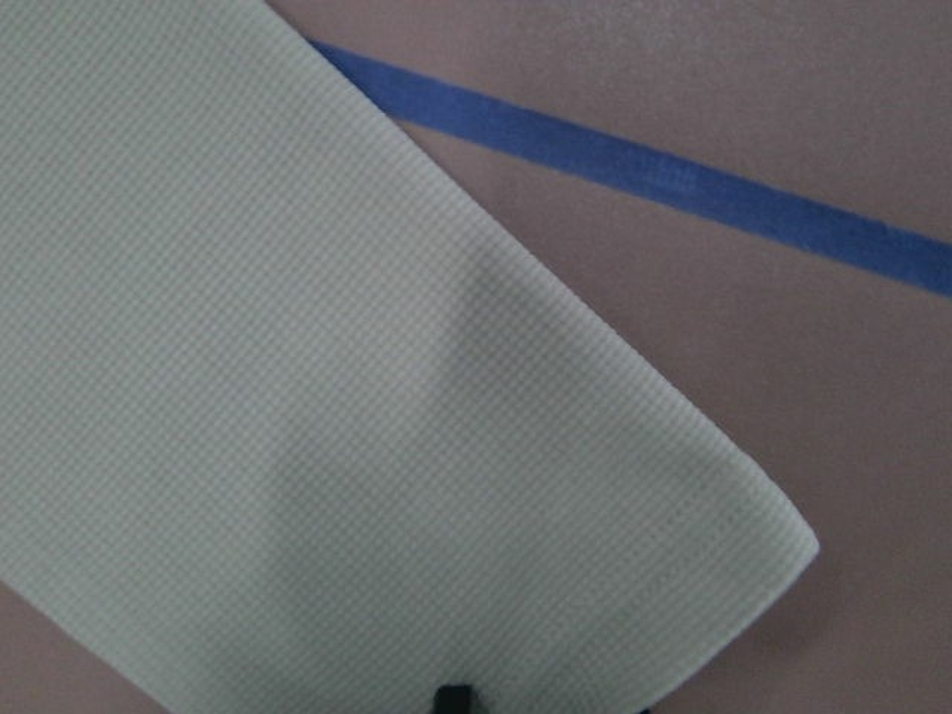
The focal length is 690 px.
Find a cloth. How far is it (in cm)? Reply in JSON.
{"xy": [332, 460], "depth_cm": 14.9}
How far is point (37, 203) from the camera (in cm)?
15.0
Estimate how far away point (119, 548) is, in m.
0.154
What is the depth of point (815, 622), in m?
0.147
